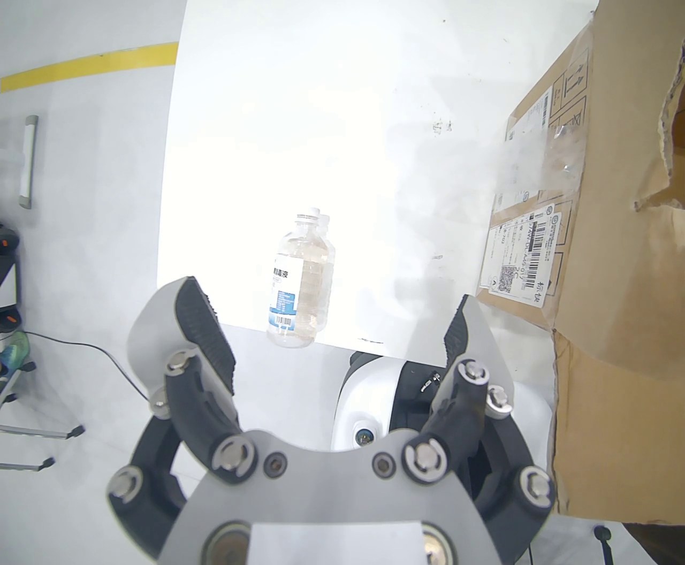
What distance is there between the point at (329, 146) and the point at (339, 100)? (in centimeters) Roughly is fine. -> 6
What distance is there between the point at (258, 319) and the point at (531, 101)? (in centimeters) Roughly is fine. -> 43
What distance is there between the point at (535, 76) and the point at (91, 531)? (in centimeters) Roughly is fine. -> 272
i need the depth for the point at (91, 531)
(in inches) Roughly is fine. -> 53
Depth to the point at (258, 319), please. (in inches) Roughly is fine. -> 15
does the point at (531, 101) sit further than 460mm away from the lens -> no
